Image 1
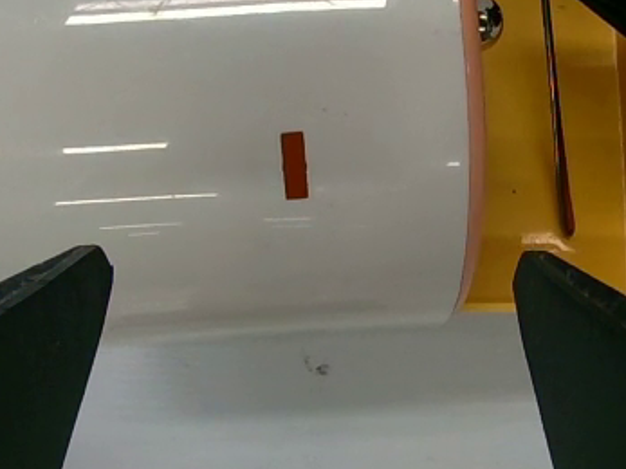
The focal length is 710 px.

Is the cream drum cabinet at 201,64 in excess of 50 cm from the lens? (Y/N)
N
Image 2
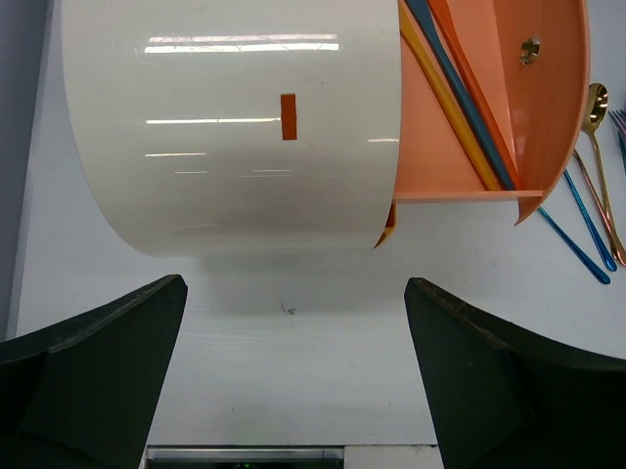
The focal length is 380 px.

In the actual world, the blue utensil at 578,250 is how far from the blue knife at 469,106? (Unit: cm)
28.6
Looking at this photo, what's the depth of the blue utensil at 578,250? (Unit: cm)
43.3
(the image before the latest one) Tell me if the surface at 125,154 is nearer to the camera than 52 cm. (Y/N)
Y
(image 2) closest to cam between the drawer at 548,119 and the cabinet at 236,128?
cabinet
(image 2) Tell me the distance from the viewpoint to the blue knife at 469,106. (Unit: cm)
25.5
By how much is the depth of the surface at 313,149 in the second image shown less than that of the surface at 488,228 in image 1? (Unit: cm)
16.9
